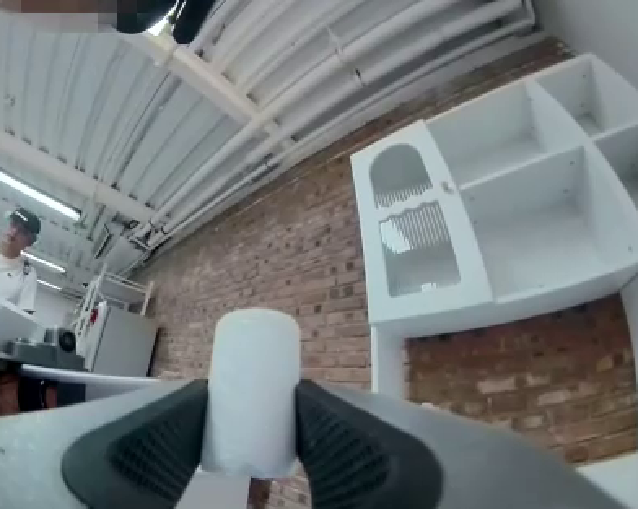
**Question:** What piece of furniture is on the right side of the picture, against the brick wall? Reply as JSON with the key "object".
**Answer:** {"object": "white cabinet"}

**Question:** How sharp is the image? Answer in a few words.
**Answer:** Somewhat soft and slightly blurry.

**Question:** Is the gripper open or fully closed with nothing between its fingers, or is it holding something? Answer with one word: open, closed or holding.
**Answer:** Holding

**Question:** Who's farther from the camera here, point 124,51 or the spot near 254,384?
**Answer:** point 124,51

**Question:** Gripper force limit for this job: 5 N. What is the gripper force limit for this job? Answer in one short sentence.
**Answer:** The gripper force limit is 5 N.

